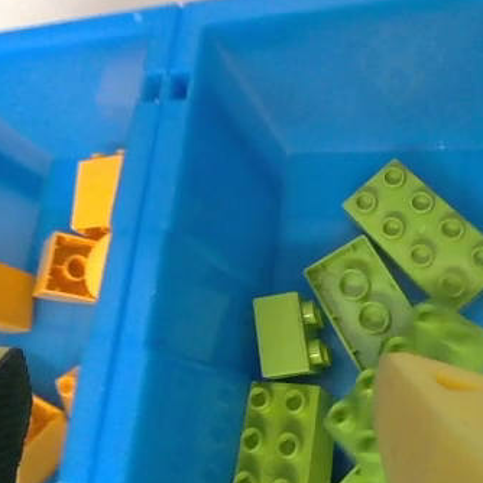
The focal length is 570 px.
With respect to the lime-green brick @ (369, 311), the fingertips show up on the left side of the frame.
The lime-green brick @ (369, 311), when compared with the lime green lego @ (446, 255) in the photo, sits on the left.
